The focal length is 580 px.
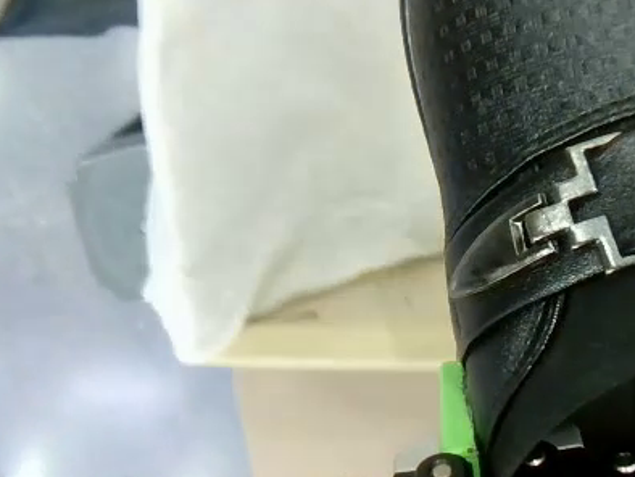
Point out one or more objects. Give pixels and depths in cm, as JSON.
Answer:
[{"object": "shoe", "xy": [627, 160], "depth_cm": 8.5}]

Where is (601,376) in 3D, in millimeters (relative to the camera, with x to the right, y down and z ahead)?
(46, 23, 86)

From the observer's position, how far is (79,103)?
1.30 meters

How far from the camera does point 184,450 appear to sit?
164.6cm

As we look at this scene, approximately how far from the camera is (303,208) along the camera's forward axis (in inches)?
11.74

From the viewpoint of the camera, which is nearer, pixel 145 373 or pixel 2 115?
pixel 2 115

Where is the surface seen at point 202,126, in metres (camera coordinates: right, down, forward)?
(-0.051, -0.049, 0.249)

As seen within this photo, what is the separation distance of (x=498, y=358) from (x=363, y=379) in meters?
0.31

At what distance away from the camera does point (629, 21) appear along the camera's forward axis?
0.286 feet

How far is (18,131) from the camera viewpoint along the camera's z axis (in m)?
1.35

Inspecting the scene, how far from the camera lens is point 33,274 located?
4.914 feet

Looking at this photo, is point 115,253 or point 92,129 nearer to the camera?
point 115,253

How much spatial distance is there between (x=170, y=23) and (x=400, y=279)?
7.48 inches

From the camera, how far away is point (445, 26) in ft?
0.38

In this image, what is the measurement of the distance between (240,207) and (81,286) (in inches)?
53.41

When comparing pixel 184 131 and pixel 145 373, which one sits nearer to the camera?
pixel 184 131

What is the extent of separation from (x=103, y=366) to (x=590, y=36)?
1670mm

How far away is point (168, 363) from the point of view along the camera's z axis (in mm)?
1530
